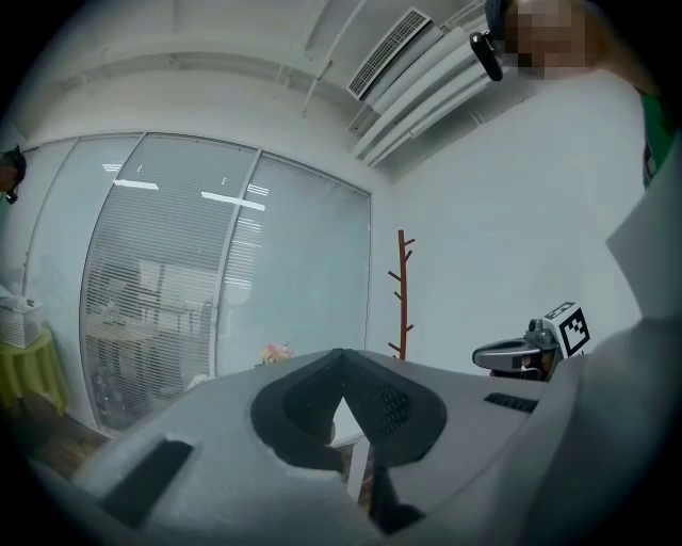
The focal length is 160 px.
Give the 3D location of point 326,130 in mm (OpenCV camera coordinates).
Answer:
(-152, -1542, 1431)

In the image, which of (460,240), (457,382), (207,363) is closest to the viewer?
(457,382)

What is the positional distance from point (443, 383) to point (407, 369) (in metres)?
0.019

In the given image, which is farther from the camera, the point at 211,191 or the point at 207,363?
the point at 211,191

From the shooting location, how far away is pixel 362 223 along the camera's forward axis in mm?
1457

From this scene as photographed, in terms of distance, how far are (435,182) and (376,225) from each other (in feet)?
2.295

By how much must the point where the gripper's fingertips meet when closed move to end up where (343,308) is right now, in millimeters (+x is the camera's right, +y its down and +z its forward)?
(16, 239, 1111)

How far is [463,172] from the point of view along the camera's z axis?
40.67 inches

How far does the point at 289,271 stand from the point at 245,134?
125.0 centimetres

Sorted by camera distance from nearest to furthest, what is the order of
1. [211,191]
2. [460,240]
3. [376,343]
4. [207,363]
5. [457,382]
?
1. [457,382]
2. [207,363]
3. [211,191]
4. [460,240]
5. [376,343]

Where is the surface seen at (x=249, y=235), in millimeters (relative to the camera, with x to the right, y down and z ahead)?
(-602, -239, 975)

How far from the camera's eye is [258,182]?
3.425 feet

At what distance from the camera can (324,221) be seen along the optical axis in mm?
1262

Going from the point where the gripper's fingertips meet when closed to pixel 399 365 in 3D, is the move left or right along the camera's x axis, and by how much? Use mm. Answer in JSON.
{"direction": "right", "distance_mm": 22}

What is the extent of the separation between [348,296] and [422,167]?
4.975ft

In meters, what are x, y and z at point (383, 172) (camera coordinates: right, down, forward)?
(0.513, -1.193, 1.729)

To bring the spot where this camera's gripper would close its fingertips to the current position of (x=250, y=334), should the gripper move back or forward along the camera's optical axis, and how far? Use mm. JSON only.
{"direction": "forward", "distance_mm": 777}

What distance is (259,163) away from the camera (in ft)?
3.485

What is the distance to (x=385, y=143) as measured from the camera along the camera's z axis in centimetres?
132.7

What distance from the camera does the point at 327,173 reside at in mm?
1330

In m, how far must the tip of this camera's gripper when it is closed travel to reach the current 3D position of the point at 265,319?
1.001

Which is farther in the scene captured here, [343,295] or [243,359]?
[343,295]

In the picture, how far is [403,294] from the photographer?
866mm

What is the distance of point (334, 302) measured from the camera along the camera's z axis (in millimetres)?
1192

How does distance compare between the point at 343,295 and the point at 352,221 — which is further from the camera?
the point at 352,221

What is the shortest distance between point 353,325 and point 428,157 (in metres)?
1.827

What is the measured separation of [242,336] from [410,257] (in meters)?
1.437
